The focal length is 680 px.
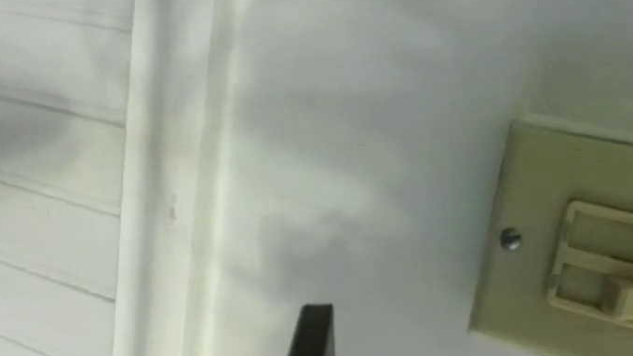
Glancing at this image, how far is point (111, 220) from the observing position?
35.4 cm

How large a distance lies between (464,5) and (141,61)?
150mm

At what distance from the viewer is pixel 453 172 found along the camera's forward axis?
266 mm

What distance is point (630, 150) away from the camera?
0.627 ft

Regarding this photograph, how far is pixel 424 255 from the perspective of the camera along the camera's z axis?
275mm

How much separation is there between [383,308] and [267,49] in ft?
0.39

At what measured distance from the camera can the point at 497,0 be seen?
25.0 centimetres

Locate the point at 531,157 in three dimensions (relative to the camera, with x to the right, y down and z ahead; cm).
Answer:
(6.7, -0.6, 20.6)

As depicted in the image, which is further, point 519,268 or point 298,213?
point 298,213

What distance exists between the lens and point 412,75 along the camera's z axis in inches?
10.61

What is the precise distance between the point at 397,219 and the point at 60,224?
0.618 ft

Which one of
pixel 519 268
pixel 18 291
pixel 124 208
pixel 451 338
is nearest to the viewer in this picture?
pixel 519 268

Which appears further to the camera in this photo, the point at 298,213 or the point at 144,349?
the point at 144,349

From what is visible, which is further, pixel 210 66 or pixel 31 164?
pixel 31 164

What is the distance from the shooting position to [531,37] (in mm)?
245

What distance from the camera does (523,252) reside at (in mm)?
209

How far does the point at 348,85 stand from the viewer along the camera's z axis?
0.930 ft

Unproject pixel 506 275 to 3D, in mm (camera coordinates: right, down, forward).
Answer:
(61, 31, 213)

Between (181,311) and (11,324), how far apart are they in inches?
5.04

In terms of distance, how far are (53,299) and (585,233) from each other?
0.961 feet

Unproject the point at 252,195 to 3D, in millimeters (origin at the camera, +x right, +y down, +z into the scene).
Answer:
(-28, 8, 313)

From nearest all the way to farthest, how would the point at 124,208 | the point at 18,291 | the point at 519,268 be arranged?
the point at 519,268 → the point at 124,208 → the point at 18,291
